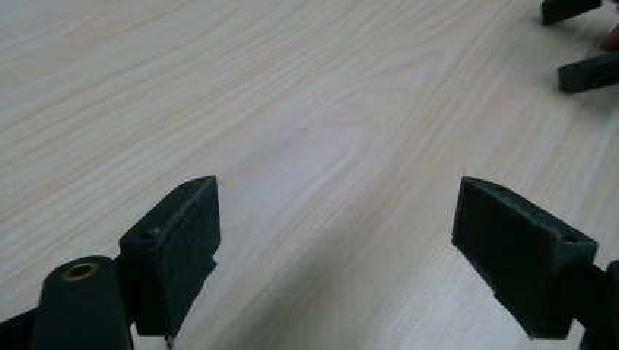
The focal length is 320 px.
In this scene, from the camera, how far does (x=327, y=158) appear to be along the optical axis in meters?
0.19

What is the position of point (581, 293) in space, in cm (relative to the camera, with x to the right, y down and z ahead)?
(5.7, 2.5, 6.6)

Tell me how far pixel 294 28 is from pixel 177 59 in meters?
0.09

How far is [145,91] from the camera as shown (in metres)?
0.20

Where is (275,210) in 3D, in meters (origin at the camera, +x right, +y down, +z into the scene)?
(-0.019, 0.019, 0.170)

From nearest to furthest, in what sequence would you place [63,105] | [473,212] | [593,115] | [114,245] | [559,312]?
1. [559,312]
2. [473,212]
3. [114,245]
4. [63,105]
5. [593,115]

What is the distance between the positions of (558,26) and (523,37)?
0.04 meters

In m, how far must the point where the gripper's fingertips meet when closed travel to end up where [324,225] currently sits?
0.06

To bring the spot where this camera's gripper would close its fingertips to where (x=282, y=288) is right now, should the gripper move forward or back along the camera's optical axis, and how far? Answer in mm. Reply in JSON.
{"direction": "forward", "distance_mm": 39}

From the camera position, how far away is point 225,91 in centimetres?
20.5

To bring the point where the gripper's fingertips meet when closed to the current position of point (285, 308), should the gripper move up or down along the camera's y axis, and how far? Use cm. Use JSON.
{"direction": "down", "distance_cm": 5.5}

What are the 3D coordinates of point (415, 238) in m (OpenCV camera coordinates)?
(0.057, 0.034, 0.172)

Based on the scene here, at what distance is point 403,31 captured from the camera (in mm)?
259

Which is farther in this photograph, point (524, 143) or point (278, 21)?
point (278, 21)

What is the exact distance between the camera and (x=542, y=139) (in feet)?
0.72

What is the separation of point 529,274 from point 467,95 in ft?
0.63

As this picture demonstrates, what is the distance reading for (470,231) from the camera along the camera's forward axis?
9.0 centimetres

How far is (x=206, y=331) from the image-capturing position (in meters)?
0.14

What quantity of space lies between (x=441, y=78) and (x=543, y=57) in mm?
109

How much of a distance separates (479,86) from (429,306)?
0.560 feet

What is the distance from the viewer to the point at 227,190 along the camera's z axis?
0.566 ft

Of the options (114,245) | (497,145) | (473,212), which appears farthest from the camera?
(497,145)

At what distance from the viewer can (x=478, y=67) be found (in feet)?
0.82

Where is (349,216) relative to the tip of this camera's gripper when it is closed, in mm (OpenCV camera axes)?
(12, 15, 60)

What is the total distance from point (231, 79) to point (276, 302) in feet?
0.47

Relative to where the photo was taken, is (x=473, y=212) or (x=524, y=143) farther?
(x=524, y=143)

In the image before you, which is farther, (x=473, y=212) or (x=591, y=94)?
(x=591, y=94)
